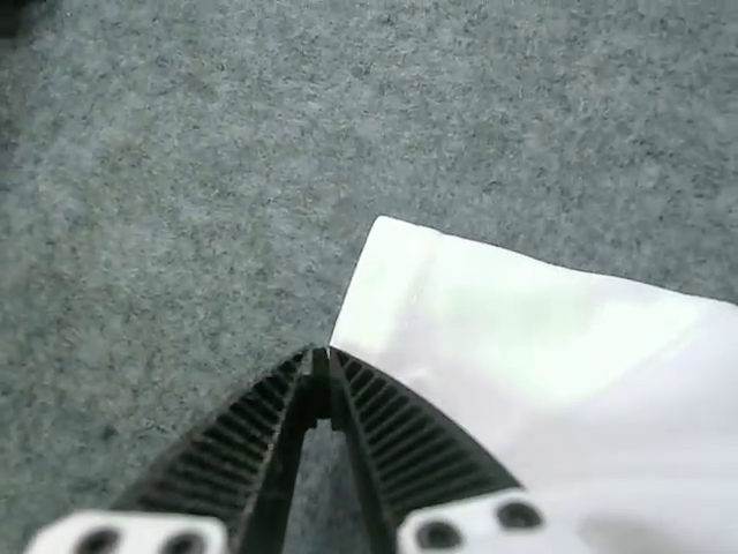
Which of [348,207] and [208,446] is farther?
[348,207]

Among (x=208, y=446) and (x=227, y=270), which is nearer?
(x=208, y=446)

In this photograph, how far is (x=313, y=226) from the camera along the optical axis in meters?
0.160

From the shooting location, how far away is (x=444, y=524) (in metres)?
0.075

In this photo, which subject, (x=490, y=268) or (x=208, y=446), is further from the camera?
(x=490, y=268)

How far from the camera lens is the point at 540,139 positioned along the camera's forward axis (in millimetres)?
150

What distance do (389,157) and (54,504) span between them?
0.148 meters

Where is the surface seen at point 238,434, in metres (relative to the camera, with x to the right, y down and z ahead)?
(-0.023, 0.030, 0.098)

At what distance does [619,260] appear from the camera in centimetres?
13.9

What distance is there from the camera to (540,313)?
142 mm

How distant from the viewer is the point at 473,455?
0.092m

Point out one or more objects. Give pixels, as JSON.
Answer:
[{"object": "white shirt", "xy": [520, 336]}]

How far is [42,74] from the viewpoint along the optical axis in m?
0.195

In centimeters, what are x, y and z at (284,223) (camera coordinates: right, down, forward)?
(-2.4, -1.5, 16.2)

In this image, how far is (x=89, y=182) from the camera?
181mm

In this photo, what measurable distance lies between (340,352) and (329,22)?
0.109 meters

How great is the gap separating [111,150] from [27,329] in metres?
0.066

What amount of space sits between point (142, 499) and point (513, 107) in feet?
0.442
